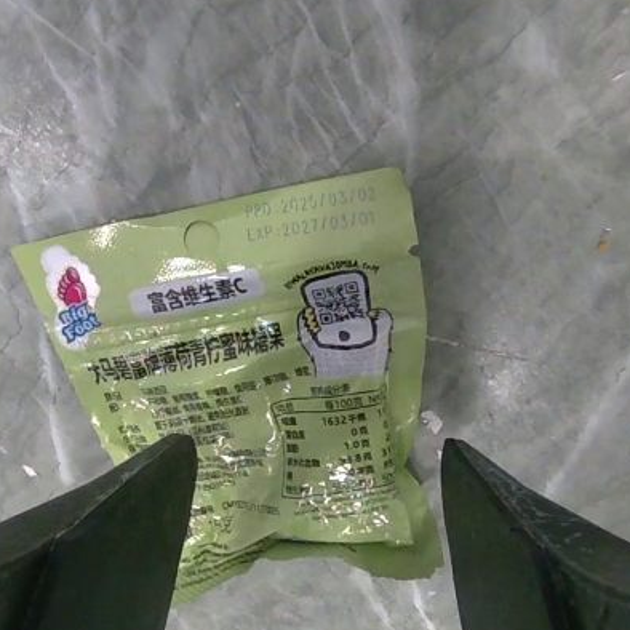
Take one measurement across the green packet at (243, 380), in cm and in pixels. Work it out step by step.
Physical size: about 8.7 cm
Edge pixels: (207, 205), (280, 558)
Apparent size = sqrt((280 - 207)^2 + (558 - 205)^2) = 360 px
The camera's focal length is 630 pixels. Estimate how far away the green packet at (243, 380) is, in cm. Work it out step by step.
Distance from the camera = focal length * physical size / apparent size = 630 * 8.7 / 360 = 15.2 cm
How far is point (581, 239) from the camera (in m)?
0.141
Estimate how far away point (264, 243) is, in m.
0.138
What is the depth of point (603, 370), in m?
0.155
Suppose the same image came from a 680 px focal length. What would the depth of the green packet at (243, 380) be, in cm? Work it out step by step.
Distance from the camera = focal length * physical size / apparent size = 680 * 8.7 / 360 = 16.4 cm
